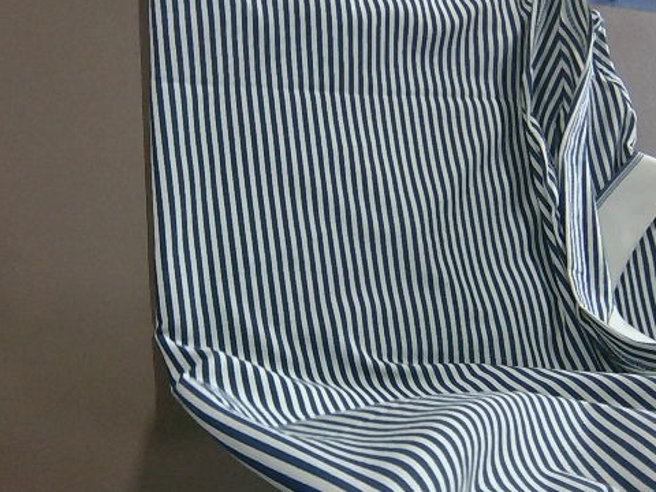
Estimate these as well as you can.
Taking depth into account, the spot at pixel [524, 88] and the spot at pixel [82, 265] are 27.9 cm apart.
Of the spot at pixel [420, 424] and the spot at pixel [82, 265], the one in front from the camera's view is the spot at pixel [420, 424].
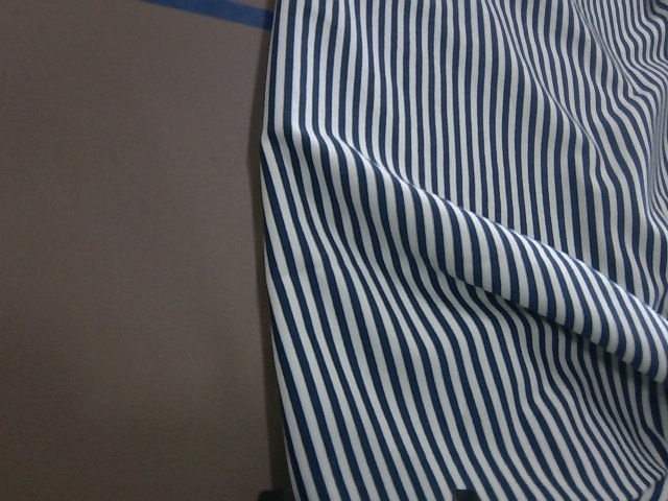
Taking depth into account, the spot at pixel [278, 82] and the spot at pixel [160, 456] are 13.8 cm apart.
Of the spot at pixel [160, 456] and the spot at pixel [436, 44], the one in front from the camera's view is the spot at pixel [160, 456].
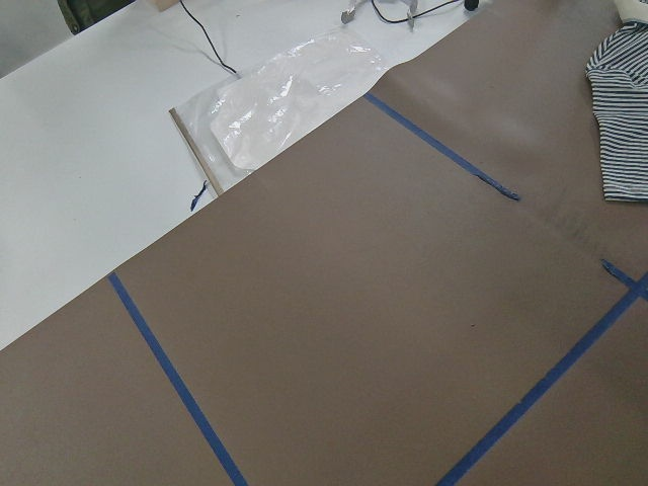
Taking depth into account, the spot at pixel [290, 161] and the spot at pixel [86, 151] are 42.9 cm apart.
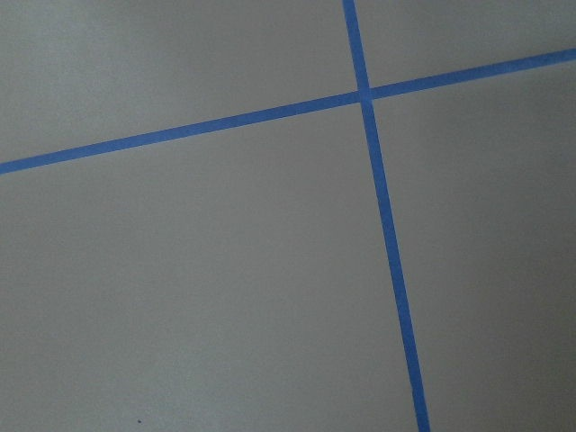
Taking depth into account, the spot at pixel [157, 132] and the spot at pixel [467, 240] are 28.5 cm apart.
